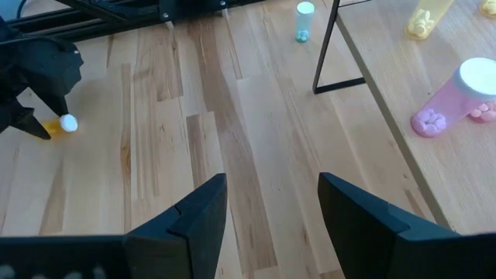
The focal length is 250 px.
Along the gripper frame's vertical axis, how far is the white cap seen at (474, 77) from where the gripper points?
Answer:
3.9 centimeters up
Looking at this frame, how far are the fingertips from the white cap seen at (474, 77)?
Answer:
approx. 13.1 centimeters
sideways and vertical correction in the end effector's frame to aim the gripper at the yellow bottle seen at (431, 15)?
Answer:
14.3 centimeters right, 8.1 centimeters up
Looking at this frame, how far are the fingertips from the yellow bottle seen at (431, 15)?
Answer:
approx. 21.9 centimeters
